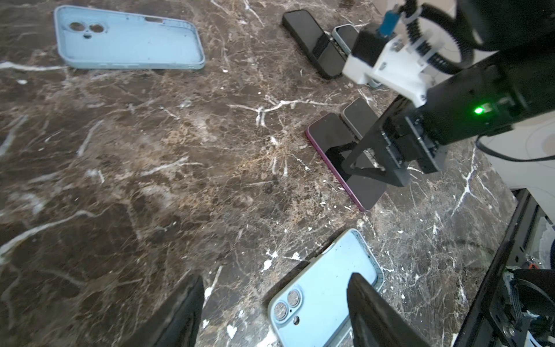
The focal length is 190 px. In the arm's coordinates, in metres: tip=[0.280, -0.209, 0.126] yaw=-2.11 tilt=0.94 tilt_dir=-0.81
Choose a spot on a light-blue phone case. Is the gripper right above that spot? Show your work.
Light-blue phone case: at (103, 39)
Going straight down, the gripper lands at: (232, 277)
Error right in the picture ≈ -0.175 m
Error up in the picture ≈ 0.242 m
Picture right, in the arm's axes = (cos(yaw), sin(yaw)) = (cos(-2.11), sin(-2.11)) = (-0.513, -0.858)
Picture up, in the arm's axes = (-sin(yaw), cos(yaw)) = (0.858, -0.513)
Move = error right · picture right + error up · picture up = -0.175 · (-0.513, -0.858) + 0.242 · (0.858, -0.513) = (0.297, 0.026) m
New position = tip + move = (0.280, -0.209) + (0.297, 0.026) = (0.577, -0.183) m
Distance to move = √(0.297² + 0.026²) = 0.298 m
Lined up (within 0.02 m)? 0.298 ≥ 0.02, so no
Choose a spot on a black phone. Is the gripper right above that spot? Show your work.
Black phone: at (359, 117)
Going straight down, the gripper lands at: (232, 277)
Error right in the picture ≈ 0.199 m
Error up in the picture ≈ 0.230 m
Picture right, in the arm's axes = (cos(yaw), sin(yaw)) = (cos(-2.11), sin(-2.11)) = (-0.513, -0.858)
Picture up, in the arm's axes = (-sin(yaw), cos(yaw)) = (0.858, -0.513)
Move = error right · picture right + error up · picture up = 0.199 · (-0.513, -0.858) + 0.230 · (0.858, -0.513) = (0.095, -0.289) m
New position = tip + move = (0.280, -0.209) + (0.095, -0.289) = (0.375, -0.498) m
Distance to move = √(0.095² + (-0.289)²) = 0.304 m
Lined up (within 0.02 m)? 0.304 ≥ 0.02, so no
